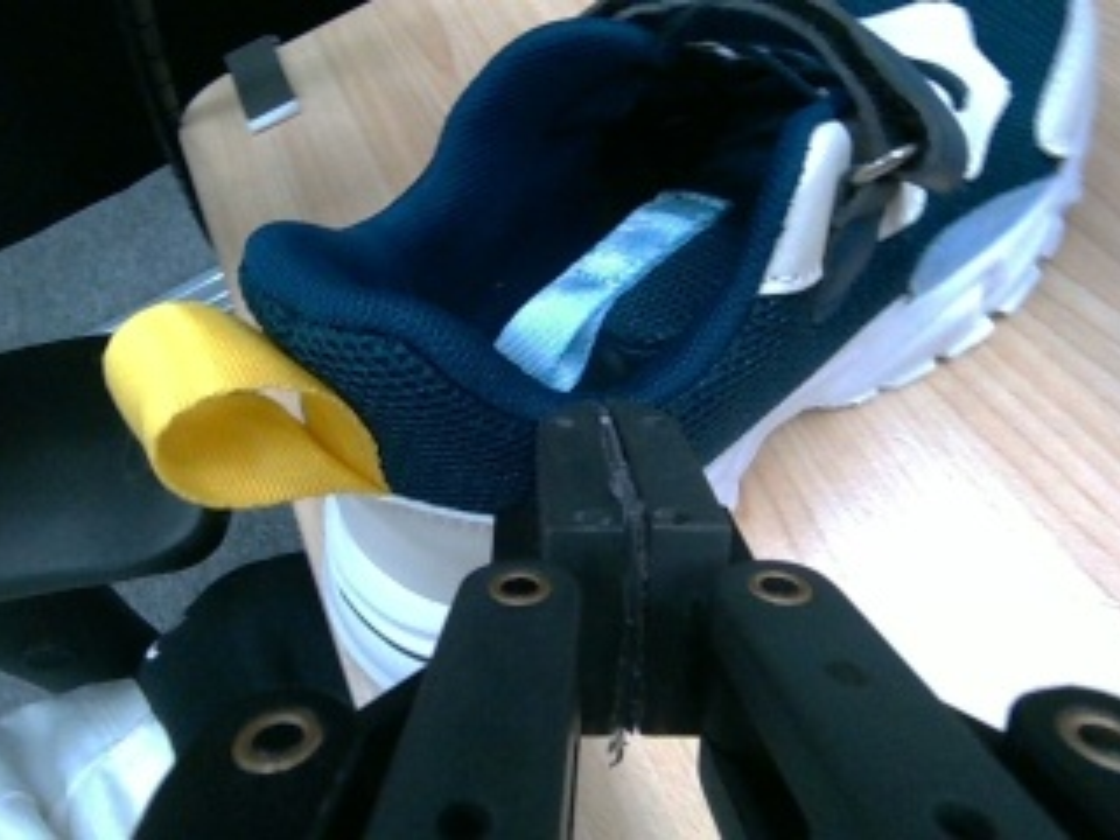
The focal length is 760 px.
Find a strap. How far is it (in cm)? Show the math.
Position in the image: (246, 428)
Endpoints: (116, 333), (323, 496)
Span in pixels = √((323 − 116)² + (496 − 333)²) = 263 px
True span ≈ 3.3 cm
Distance = focal length × true span ÷ span in pixels = 760 × 3.3 ÷ 263 = 9.5 cm
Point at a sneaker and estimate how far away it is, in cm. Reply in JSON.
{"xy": [862, 204], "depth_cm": 12.6}
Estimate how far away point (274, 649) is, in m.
0.27
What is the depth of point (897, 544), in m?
0.17
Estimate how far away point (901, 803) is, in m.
0.05
